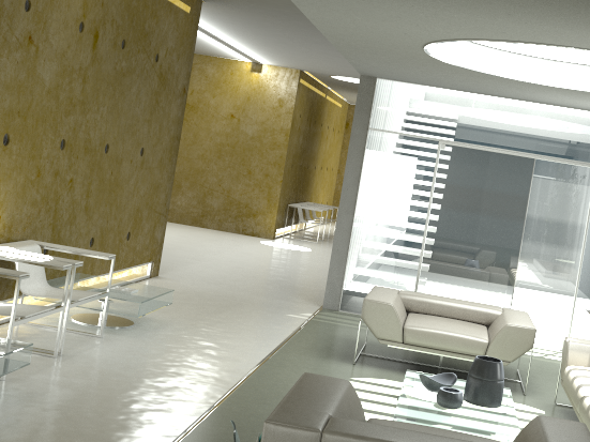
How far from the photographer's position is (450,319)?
8605 millimetres

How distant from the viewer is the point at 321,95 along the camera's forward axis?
69.3ft

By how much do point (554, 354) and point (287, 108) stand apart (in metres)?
9.28

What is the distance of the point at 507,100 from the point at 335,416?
6.91 metres

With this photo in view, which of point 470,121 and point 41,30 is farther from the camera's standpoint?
point 470,121

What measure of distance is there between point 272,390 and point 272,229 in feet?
37.6

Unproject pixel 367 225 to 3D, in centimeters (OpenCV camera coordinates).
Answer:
(83, 5, 1080)

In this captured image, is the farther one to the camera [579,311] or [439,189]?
[579,311]

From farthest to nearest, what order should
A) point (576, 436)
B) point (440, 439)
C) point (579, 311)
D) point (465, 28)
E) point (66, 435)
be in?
point (579, 311) > point (465, 28) > point (66, 435) > point (576, 436) > point (440, 439)

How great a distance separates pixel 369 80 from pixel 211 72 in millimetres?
8124

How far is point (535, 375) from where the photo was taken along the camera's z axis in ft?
29.0

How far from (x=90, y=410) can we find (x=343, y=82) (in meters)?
14.4

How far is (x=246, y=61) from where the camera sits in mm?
18222

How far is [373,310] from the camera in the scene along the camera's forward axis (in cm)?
805

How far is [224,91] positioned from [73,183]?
1004 cm

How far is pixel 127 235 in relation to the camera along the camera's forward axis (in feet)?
33.6

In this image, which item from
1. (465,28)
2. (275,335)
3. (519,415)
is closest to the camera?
(465,28)

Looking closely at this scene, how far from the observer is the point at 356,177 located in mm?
10802

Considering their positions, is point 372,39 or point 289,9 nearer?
point 372,39

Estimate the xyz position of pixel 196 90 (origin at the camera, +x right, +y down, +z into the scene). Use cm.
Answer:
(-188, -252, 1842)

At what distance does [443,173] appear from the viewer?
34.7ft

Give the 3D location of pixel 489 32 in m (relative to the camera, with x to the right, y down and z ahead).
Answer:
(1.30, -1.26, 6.23)

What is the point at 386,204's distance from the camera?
35.3ft
